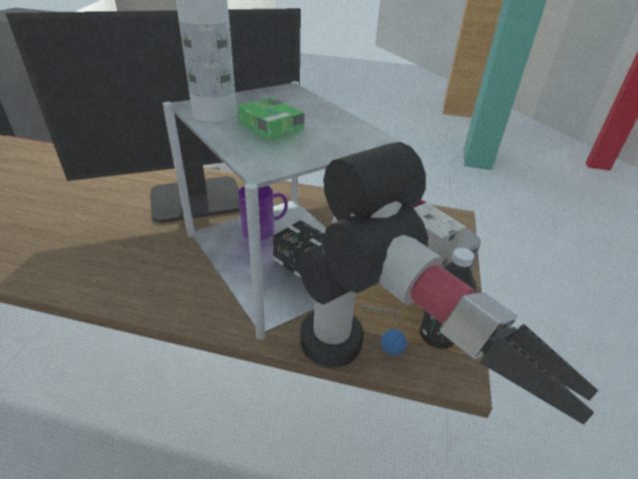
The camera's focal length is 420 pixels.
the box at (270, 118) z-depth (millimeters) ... 667
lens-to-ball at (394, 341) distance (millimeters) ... 693
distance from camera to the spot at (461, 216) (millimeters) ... 1068
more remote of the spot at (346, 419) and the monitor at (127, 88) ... spot at (346, 419)
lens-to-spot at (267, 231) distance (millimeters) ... 940
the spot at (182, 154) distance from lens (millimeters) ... 993
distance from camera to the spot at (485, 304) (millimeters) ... 393
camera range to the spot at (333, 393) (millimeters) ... 1460
